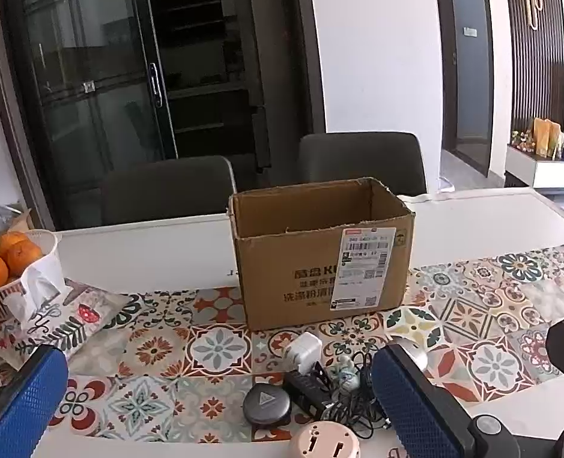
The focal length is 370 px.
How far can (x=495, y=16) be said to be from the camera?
2242mm

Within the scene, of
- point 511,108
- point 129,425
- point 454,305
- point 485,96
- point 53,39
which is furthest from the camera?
point 485,96

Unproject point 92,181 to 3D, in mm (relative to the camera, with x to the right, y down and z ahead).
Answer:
(-995, -262, 1763)

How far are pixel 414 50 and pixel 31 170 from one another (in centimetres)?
200.7

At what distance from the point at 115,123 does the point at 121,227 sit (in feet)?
3.37

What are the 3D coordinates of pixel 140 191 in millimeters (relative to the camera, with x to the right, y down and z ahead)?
(-363, -99, 905)

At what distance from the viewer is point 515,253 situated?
63.2 cm

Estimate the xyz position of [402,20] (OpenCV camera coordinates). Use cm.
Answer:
(58.0, -93.6, 142.5)

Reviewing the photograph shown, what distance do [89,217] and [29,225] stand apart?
1.154 feet

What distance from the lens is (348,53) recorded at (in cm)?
148.3

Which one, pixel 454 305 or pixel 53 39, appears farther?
pixel 53 39

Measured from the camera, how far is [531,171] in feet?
7.38

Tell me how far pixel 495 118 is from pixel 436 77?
1570 mm

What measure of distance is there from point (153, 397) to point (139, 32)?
1597mm

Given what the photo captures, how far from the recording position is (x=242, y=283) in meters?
0.47

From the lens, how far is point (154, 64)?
1.51 metres

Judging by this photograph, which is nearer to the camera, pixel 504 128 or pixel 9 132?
pixel 9 132

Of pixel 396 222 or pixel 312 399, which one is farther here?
pixel 396 222

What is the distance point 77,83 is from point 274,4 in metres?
1.03

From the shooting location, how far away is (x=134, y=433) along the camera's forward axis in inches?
14.01

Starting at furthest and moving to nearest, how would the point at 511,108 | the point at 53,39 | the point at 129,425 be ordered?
the point at 511,108, the point at 53,39, the point at 129,425

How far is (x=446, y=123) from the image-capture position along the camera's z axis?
3632 mm

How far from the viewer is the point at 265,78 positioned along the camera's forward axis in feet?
5.63
